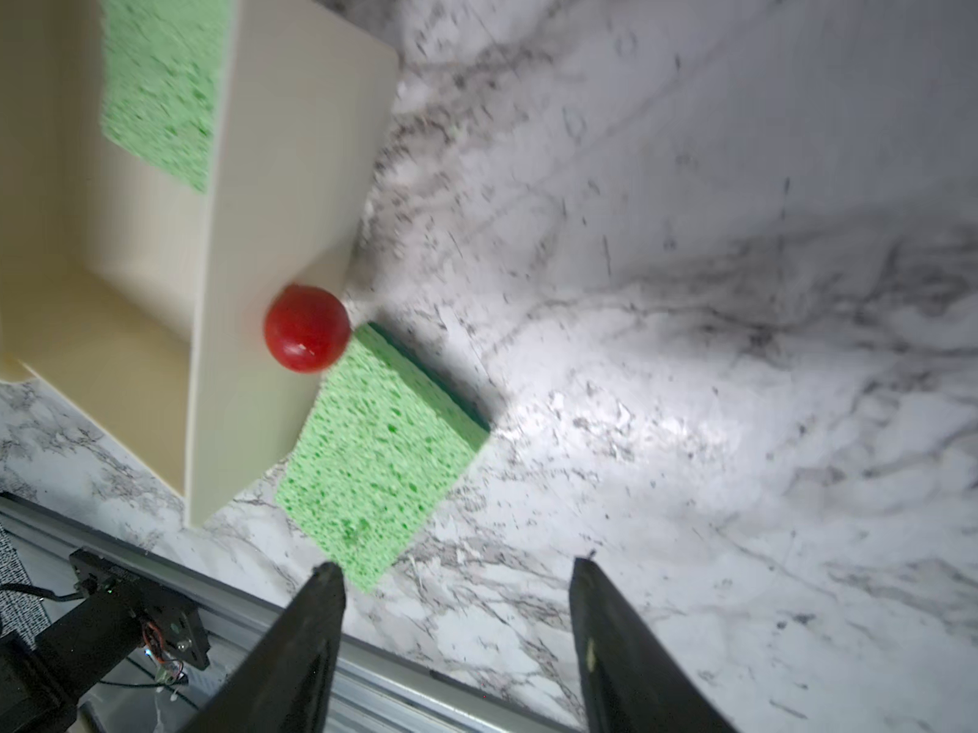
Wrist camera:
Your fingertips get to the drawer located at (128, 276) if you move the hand 19.6cm left, 1.9cm up and 17.1cm forward.
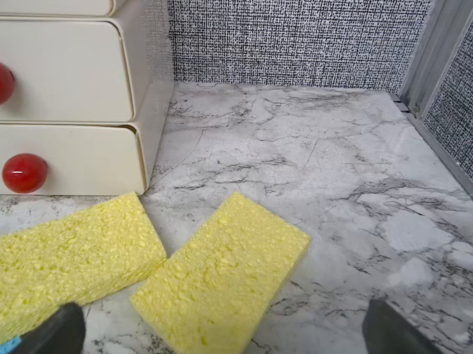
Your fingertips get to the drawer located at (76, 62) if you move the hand 10.0cm left, 5.3cm up and 13.4cm forward.
